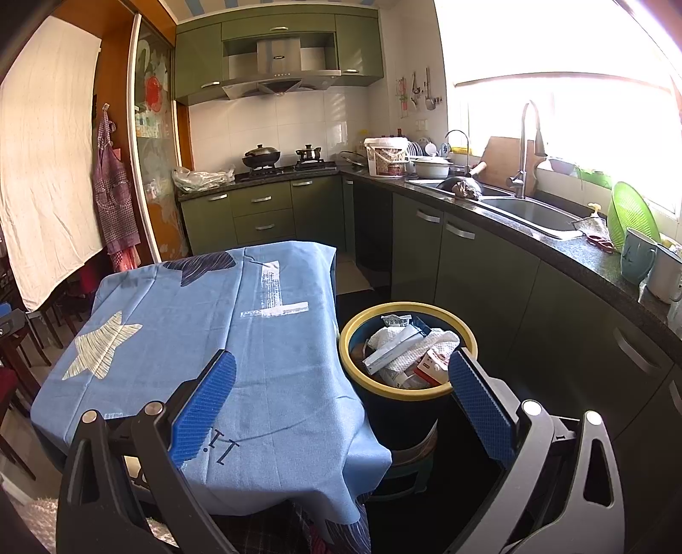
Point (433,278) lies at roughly 94.5cm from the camera.
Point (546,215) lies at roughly 74.4cm from the camera.
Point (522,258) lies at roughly 50.5cm from the camera.
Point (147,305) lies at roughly 48.5cm from the camera.
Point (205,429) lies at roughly 7.6cm from the camera.
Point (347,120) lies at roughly 220.0cm from the camera.
